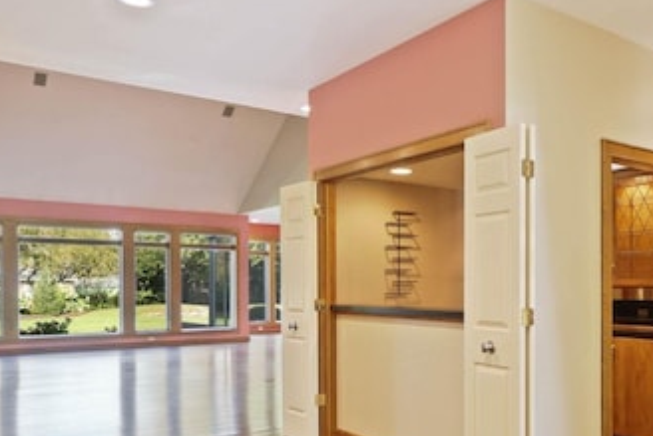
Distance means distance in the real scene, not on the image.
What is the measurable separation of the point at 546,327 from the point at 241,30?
258cm

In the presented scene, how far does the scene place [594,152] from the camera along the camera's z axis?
3848 mm

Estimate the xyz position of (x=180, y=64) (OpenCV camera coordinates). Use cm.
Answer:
(-102, -109, 519)

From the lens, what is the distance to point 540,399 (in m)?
3.50

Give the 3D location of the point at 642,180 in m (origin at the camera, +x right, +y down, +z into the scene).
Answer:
(2.48, -0.31, 5.05)

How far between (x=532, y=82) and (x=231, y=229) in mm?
11853

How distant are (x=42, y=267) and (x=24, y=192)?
1.49m

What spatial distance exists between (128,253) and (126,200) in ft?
3.76

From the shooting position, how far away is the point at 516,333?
321 cm

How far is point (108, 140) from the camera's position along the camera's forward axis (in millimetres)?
11845

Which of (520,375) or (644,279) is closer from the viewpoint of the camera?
(520,375)

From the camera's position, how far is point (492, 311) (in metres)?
3.40

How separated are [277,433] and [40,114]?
295 inches

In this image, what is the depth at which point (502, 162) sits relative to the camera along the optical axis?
3.35 meters

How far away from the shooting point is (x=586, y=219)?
3.78 metres

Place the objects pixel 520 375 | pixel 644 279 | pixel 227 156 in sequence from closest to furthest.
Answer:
1. pixel 520 375
2. pixel 644 279
3. pixel 227 156

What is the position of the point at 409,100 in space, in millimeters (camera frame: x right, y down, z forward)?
(536, -736, 4309)

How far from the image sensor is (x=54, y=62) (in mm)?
5343

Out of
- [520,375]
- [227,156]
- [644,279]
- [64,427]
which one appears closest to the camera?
[520,375]

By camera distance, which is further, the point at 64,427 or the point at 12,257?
the point at 12,257

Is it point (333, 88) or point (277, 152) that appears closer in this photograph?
point (333, 88)

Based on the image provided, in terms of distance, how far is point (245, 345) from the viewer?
13421 millimetres

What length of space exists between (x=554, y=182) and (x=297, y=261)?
2.27m
